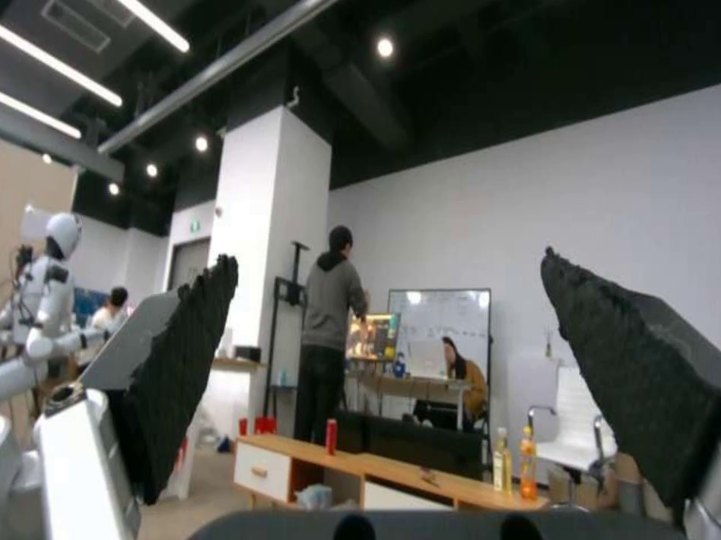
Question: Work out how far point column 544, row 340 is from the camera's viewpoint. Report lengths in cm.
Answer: 410.5 centimetres

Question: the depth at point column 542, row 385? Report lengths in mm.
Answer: 4025 millimetres

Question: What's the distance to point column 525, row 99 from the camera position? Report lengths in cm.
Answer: 471.0 centimetres

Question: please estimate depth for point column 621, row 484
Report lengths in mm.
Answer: 3100 millimetres

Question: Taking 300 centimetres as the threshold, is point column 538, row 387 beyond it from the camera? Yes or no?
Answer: yes

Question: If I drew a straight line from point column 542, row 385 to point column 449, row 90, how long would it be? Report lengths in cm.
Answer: 332.0 centimetres

